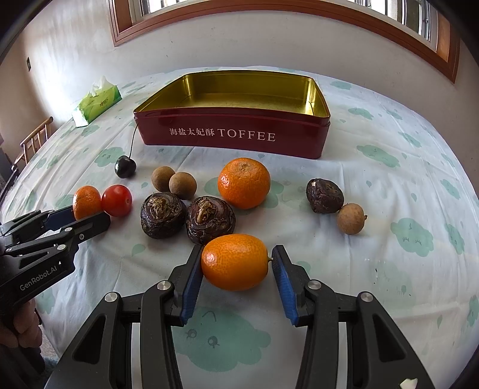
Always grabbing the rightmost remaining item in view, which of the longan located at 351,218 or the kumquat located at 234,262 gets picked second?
the kumquat
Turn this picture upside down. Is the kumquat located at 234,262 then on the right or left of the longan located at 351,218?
right
